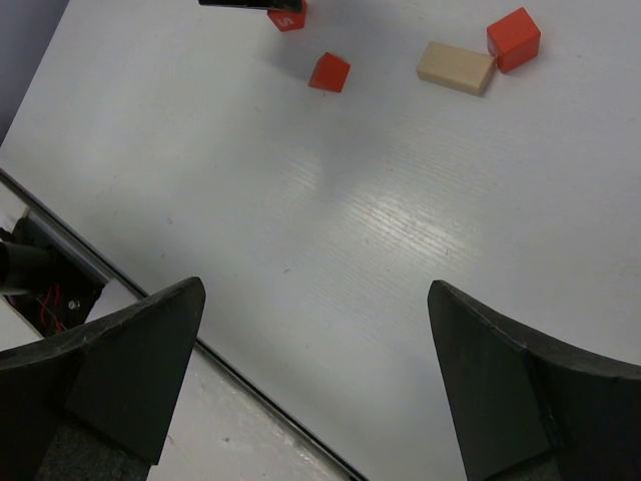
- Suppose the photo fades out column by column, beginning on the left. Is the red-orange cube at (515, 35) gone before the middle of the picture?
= no
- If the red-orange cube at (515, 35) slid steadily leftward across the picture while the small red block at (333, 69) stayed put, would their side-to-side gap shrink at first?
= yes
